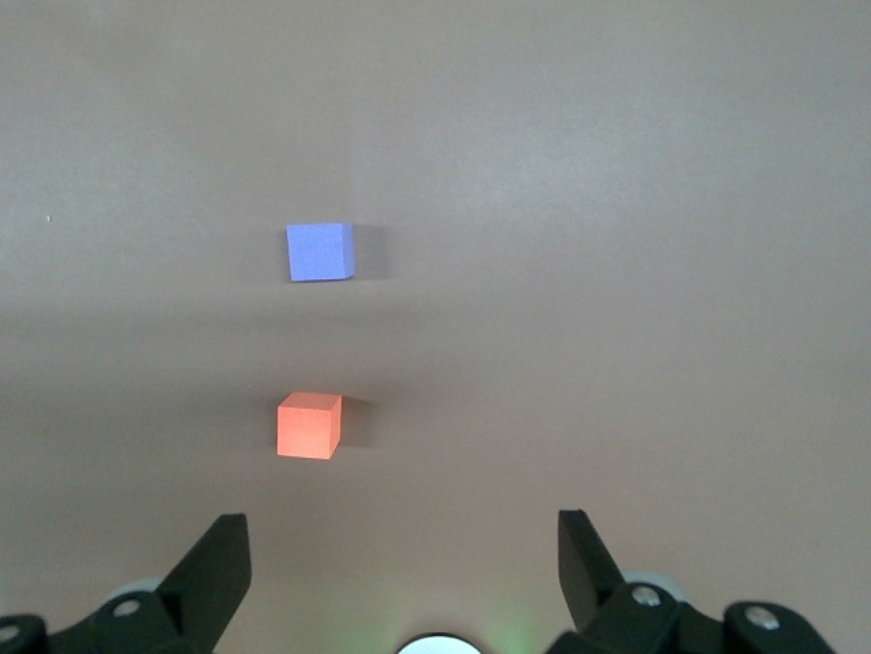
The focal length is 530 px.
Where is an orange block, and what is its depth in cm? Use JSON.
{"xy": [309, 416], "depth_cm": 60.4}
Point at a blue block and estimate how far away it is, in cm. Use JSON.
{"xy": [319, 248], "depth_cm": 56.6}
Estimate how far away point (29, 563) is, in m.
0.724
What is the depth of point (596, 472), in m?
0.667
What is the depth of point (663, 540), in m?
0.683
